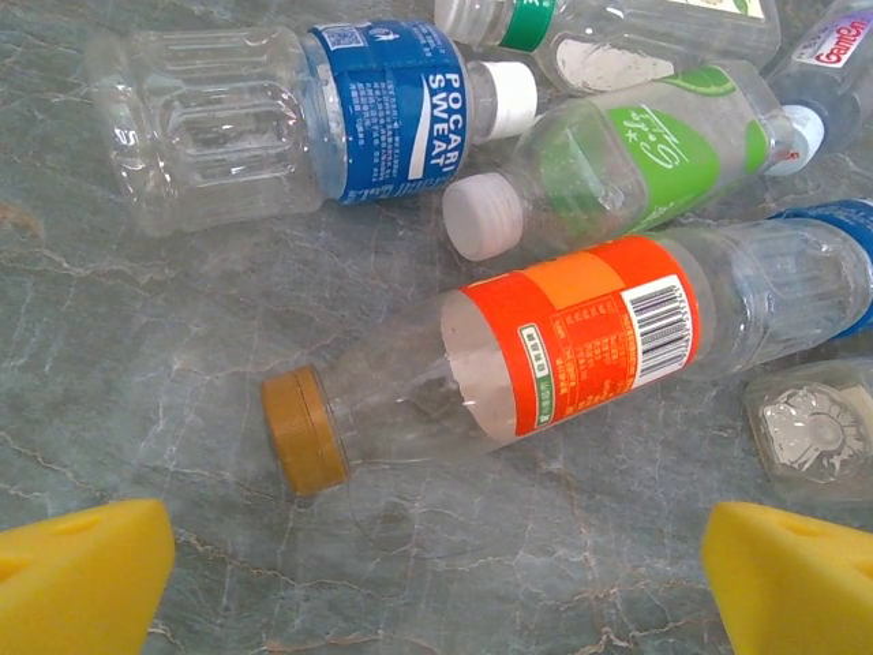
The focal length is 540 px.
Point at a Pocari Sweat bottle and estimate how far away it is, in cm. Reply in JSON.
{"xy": [232, 126], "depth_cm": 16.4}
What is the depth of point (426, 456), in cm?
17.5
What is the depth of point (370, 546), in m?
0.193
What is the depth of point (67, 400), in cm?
18.1
